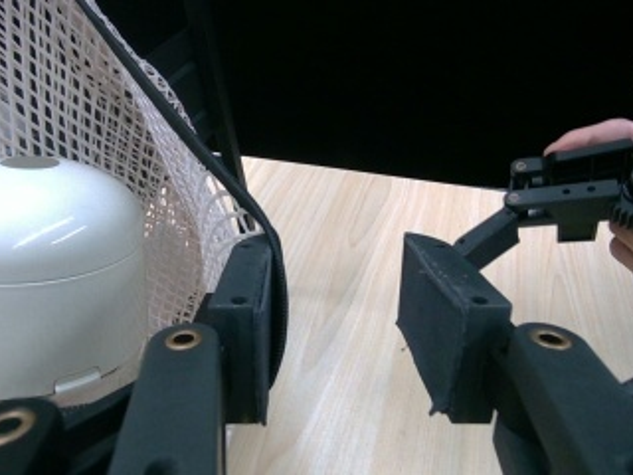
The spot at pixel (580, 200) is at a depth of 20 centimetres.
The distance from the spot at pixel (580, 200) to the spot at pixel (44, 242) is 21 centimetres.
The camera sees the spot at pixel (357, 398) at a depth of 32 centimetres.
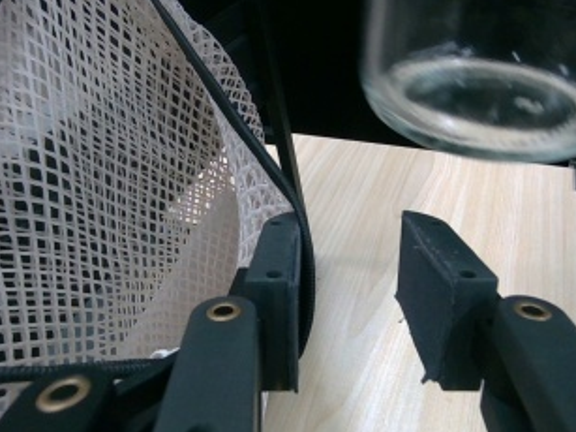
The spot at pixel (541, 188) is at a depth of 42 centimetres.
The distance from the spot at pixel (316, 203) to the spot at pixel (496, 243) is 19 centimetres.
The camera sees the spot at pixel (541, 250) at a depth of 36 centimetres.
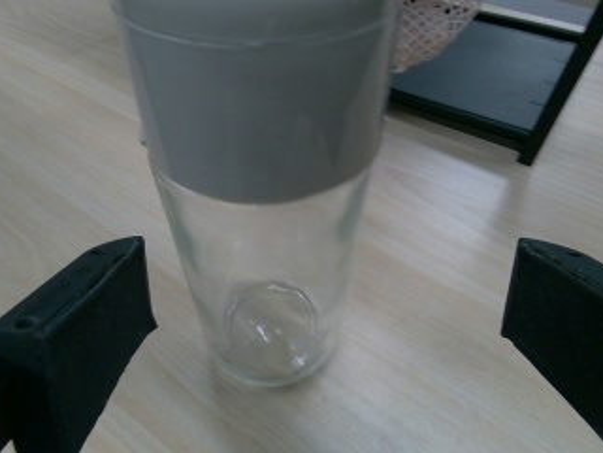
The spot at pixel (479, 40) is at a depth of 39 centimetres.
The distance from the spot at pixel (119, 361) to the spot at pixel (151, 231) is 16 centimetres.
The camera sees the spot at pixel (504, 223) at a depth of 25 centimetres.
